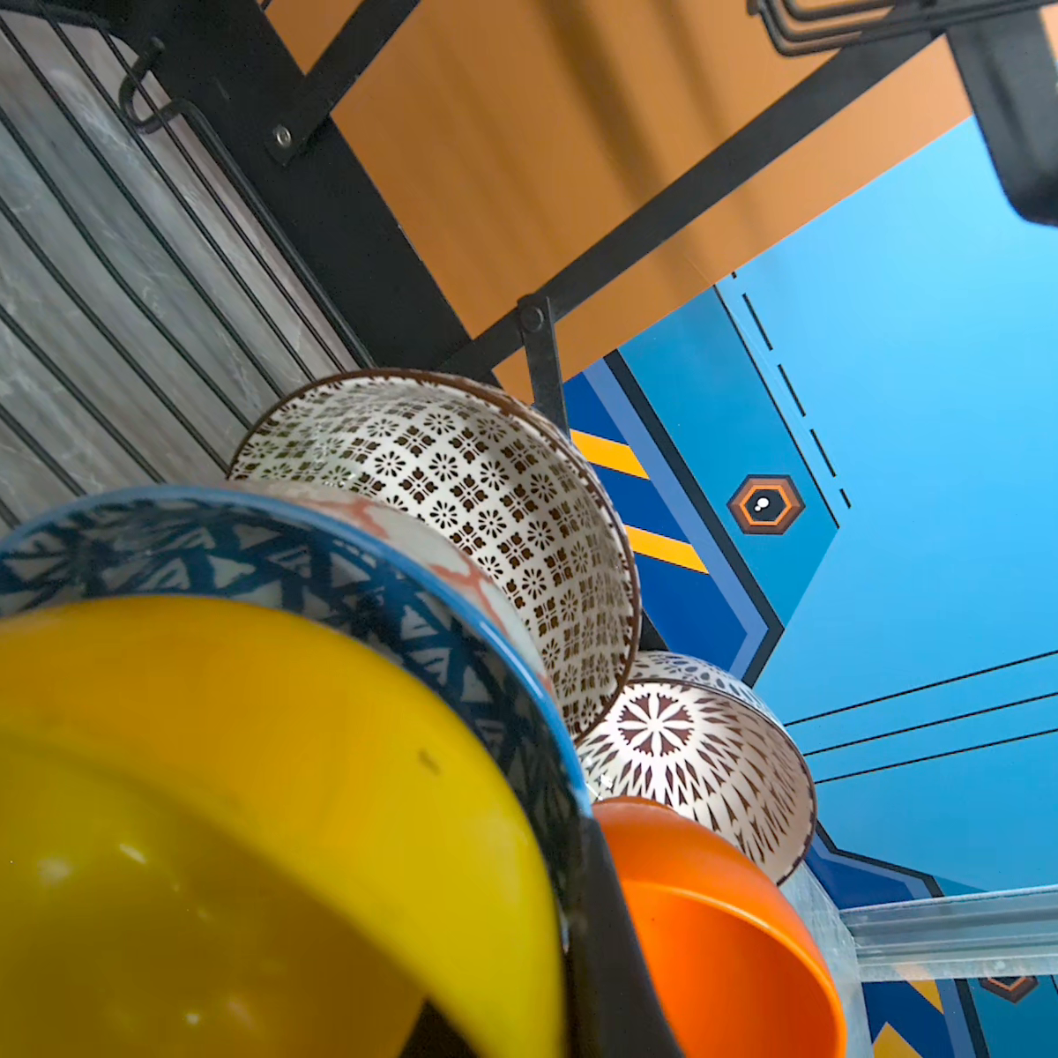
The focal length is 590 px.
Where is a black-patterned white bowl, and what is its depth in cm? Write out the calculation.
Location: (428, 443)
Endpoints: (306, 387), (637, 634)
Apparent span = sqrt((637 - 306)^2 + (634 - 387)^2) = 413 px
Real span ≈ 12.5 cm
Depth = focal length * real span / apparent span = 590 * 12.5 / 413 = 17.9 cm
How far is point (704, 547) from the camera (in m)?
0.42
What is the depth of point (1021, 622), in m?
0.40
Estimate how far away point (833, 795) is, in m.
0.52
